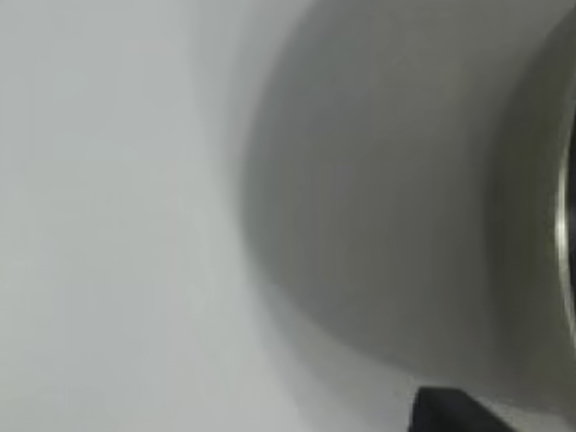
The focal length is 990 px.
Less than 62 centimeters from the camera: is that where the point at 419,219 is? Yes or no?
Yes.
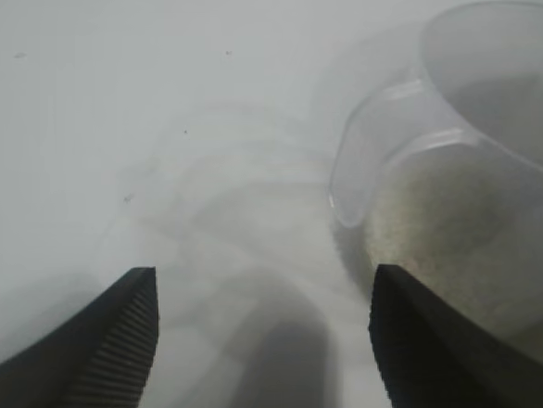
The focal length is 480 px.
Less than 32 centimeters from the camera: is that where the point at 64,245 is? Yes or no?
Yes.
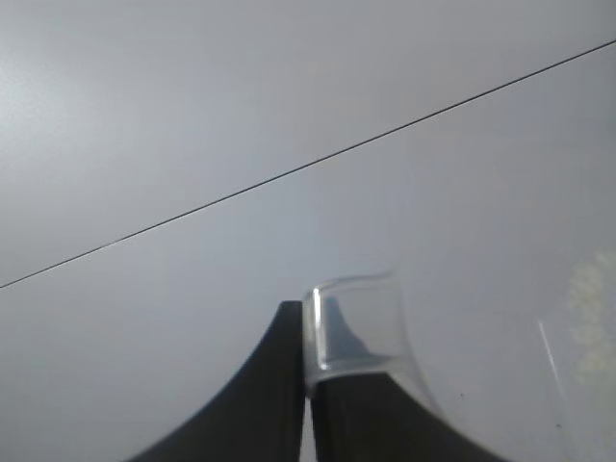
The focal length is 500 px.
Less than 110 centimeters from the camera: is that where the point at 115,423 is? Yes or no?
Yes.
